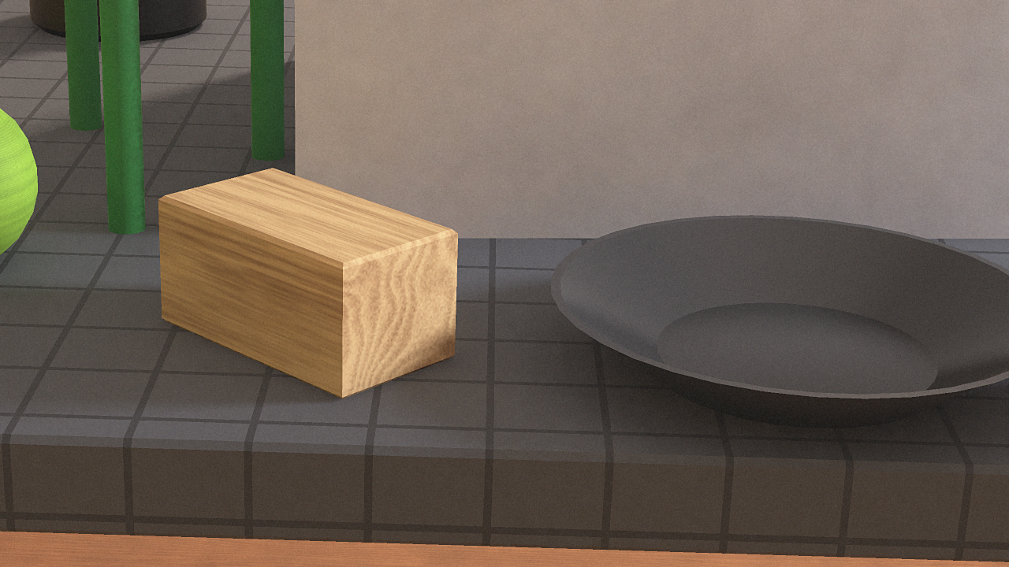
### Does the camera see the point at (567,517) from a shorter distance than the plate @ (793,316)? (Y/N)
Y.

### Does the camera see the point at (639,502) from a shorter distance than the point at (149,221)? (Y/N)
Y.

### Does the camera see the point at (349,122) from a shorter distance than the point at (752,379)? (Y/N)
N.

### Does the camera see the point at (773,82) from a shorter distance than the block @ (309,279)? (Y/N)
N.

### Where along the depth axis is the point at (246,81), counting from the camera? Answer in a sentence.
I'd estimate 880 mm.

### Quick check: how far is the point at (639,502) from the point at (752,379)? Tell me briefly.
approx 61 mm

